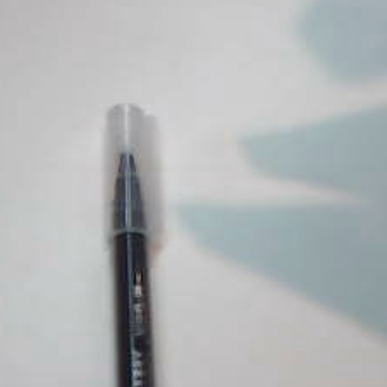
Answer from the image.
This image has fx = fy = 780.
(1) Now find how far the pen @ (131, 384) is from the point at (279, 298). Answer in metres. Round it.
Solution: They're about 0.04 m apart.
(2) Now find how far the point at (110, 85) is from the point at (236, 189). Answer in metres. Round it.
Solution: They're about 0.05 m apart.
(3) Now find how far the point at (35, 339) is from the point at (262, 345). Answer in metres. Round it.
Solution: They're about 0.05 m apart.
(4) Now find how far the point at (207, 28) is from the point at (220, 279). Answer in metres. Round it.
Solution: They're about 0.08 m apart.
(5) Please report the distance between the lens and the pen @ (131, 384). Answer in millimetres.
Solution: It's roughly 156 mm from the lens.
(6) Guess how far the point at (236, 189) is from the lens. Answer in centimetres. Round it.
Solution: The point at (236, 189) sits about 19 cm away.
